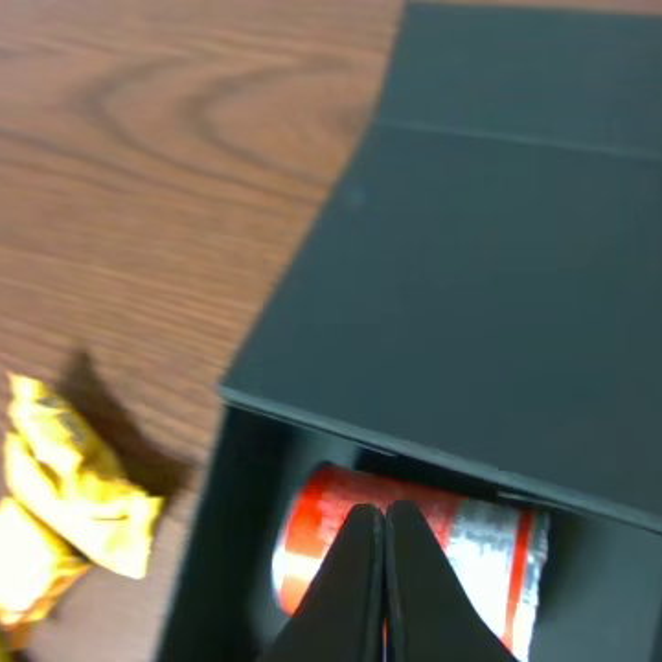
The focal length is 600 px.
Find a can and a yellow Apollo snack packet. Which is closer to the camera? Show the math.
Can: pixel (493, 534), depth ~ 22.4 cm
Yellow Apollo snack packet: pixel (63, 471), depth ~ 32.0 cm
Compare the depths: 22.4 < 32.0
Closer to the camera: can
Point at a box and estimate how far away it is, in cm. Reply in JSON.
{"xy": [501, 350], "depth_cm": 23.9}
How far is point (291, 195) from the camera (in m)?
0.347
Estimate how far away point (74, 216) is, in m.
0.390
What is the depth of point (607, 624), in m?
0.265
